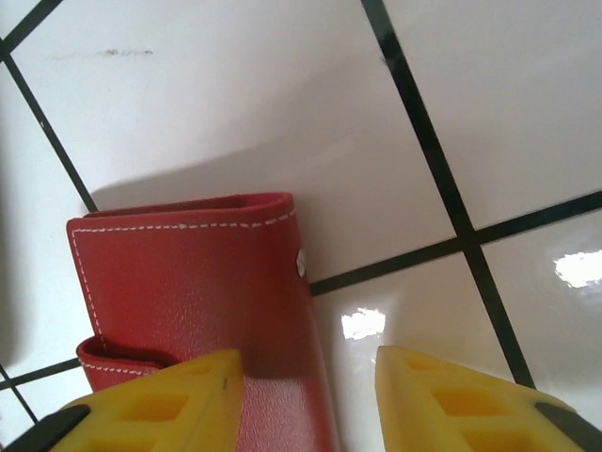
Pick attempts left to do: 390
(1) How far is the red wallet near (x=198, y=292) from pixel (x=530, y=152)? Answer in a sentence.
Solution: The Euclidean distance from the red wallet near (x=198, y=292) to pixel (x=530, y=152) measures 8.2 cm.
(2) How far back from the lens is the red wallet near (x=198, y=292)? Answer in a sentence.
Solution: The red wallet near (x=198, y=292) is at a depth of 9.4 cm.
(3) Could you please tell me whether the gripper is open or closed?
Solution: The gripper is open.
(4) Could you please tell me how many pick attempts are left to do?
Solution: 390 pick attempts
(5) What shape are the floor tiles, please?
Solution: Square or rectangular
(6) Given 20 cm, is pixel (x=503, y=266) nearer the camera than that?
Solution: Yes
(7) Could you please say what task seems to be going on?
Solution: The gripper seems to be reaching to pick up a red wallet from the tiled floor.
